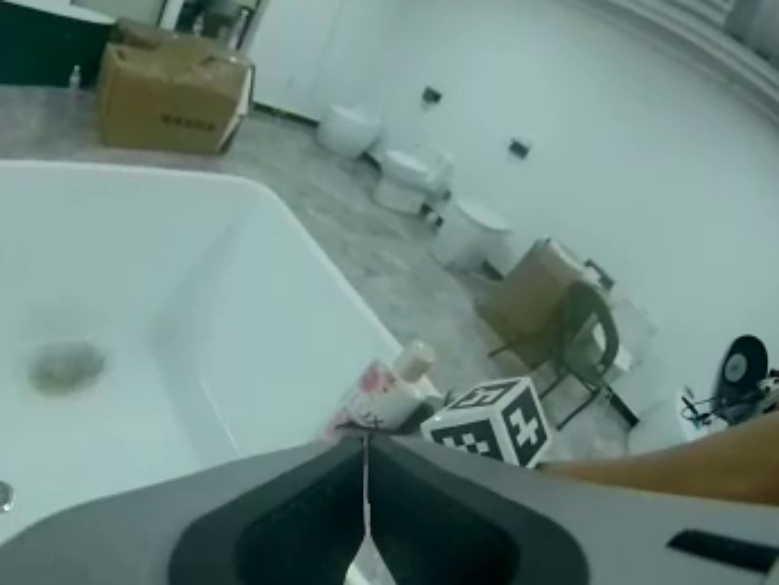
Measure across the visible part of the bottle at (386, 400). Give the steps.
True span ≈ 6.3 cm
Endpoints: (360, 377), (407, 419)
Apparent span = √((407 - 360)² + (419 - 377)²) = 63 px
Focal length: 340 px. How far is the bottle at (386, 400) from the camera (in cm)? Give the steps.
Distance from the camera = focal length · true span / apparent span = 340 · 6.3 / 63 = 34.0 cm
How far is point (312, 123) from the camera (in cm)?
398.2
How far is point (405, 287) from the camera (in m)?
2.111
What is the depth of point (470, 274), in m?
2.846
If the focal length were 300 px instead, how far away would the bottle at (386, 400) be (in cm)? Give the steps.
Distance from the camera = focal length · true span / apparent span = 300 · 6.3 / 63 = 30.0 cm
